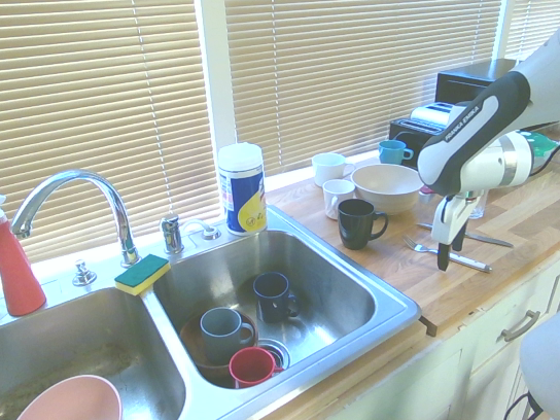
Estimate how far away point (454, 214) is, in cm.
74.8
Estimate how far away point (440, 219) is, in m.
0.752
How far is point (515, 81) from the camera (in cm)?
50.5
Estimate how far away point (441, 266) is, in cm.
84.6
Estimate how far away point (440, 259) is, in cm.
83.9
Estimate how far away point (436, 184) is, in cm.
65.8
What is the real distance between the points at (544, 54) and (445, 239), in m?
0.382
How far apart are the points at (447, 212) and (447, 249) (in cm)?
10.6
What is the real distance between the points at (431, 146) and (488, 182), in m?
0.106
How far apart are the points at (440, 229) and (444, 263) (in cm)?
11.7
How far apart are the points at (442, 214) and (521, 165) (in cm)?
15.7
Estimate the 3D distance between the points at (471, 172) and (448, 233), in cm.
16.1
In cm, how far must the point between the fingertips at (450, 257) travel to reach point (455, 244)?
4.1
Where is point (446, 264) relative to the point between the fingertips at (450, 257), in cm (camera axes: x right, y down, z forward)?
-3.0, 0.3, -4.7
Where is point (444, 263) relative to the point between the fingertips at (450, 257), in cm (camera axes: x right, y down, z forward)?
-3.3, 0.1, -4.4
